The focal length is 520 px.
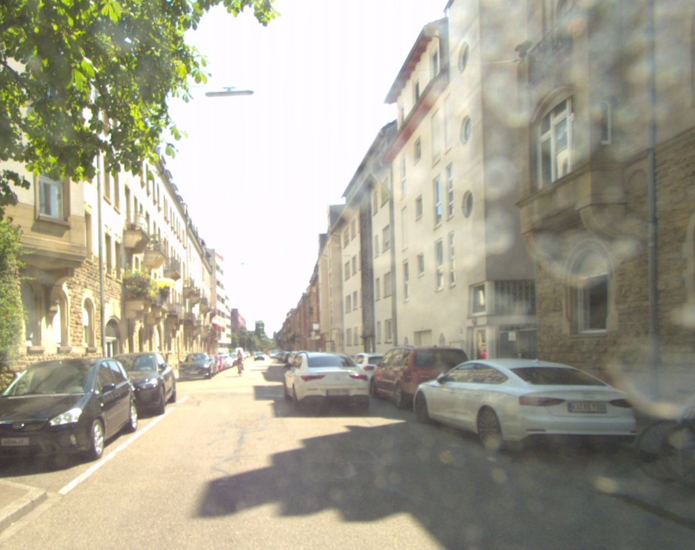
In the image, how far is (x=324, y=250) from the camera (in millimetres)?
57333

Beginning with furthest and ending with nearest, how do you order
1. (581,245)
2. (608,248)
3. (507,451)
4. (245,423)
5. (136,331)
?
(136,331) > (581,245) > (608,248) > (245,423) > (507,451)

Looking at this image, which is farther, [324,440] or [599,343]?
[599,343]

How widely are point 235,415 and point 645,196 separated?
33.4ft

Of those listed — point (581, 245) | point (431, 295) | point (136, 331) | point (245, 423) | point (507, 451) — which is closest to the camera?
point (507, 451)

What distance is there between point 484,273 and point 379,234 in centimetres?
1578

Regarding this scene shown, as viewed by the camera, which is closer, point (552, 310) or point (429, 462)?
point (429, 462)

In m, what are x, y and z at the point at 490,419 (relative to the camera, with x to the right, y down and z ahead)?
(2.05, 2.21, 8.26)

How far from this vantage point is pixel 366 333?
125 ft

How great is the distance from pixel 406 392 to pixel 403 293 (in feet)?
55.8

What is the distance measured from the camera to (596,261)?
14.6 m

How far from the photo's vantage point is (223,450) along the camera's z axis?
8.26 meters

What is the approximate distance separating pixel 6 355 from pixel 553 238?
14798 millimetres

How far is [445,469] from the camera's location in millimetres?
7573

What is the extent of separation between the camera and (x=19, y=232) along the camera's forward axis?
1369 cm

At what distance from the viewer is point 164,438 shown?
9332 millimetres

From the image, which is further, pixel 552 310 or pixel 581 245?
pixel 552 310

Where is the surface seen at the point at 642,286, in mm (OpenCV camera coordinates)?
(5941, 382, 12686)

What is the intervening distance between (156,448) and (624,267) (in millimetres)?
10778

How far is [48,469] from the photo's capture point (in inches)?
272

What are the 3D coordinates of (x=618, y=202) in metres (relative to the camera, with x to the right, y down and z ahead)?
(5.58, -1.41, 13.19)

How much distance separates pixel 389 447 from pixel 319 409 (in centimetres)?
527

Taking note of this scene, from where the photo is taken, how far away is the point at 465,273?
21.6 meters
